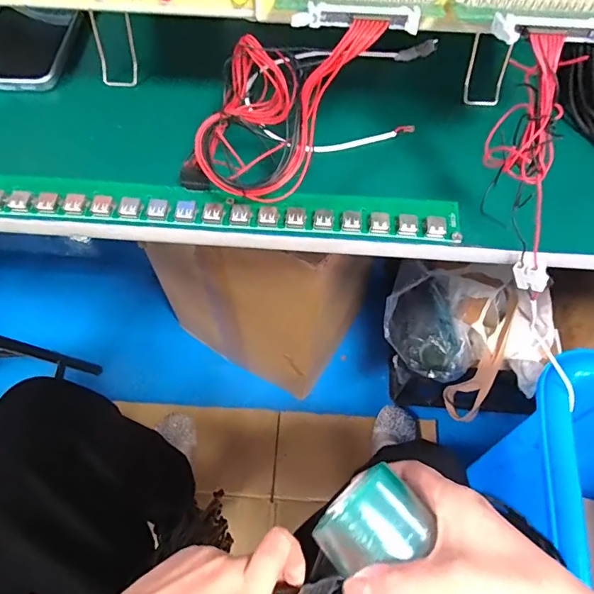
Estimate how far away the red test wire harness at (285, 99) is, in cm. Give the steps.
Opposite edges: (356, 19), (254, 201)
Physical size: about 13.7 cm
Apparent size = sqrt((356 - 254)^2 + (201 - 19)^2) = 209 px
Focal length: about 450 px
Distance from the camera = focal length * physical size / apparent size = 450 * 13.7 / 209 = 29.5 cm
